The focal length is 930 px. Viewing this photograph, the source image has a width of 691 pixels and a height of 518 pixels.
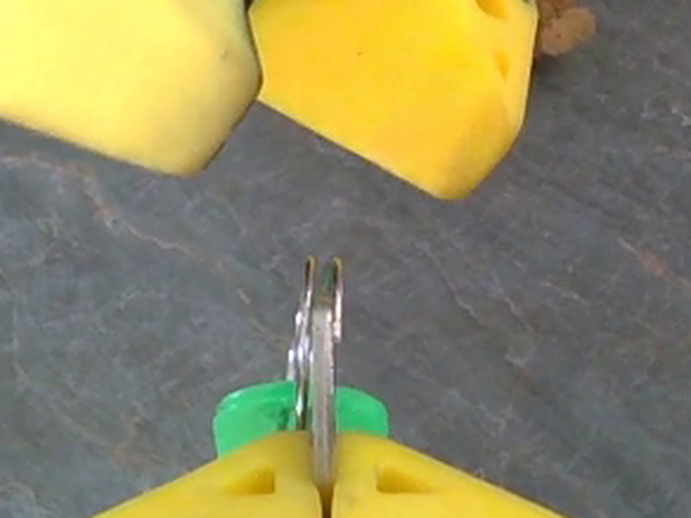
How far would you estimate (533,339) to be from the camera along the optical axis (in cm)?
50.0

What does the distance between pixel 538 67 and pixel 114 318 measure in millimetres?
335

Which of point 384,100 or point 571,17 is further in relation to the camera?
point 571,17

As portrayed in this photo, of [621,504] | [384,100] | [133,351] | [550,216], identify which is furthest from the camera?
[550,216]

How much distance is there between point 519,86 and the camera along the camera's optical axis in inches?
5.23

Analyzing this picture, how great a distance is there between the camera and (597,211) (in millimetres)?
552

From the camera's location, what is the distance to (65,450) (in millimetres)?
482

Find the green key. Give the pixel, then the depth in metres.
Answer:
[254,415], 0.116 metres

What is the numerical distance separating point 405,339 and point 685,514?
0.158 m

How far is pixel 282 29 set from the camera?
153mm

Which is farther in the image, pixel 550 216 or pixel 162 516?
pixel 550 216

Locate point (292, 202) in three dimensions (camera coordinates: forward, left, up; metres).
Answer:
(0.580, 0.033, 0.036)

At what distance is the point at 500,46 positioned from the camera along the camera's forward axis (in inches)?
5.25

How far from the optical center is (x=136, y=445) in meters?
0.481

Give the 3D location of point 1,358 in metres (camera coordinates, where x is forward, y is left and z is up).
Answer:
(0.524, 0.192, -0.055)

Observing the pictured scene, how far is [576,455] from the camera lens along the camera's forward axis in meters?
0.457

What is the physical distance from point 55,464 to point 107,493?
3.4 centimetres

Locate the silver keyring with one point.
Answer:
(318, 344)

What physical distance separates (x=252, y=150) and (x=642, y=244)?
254mm
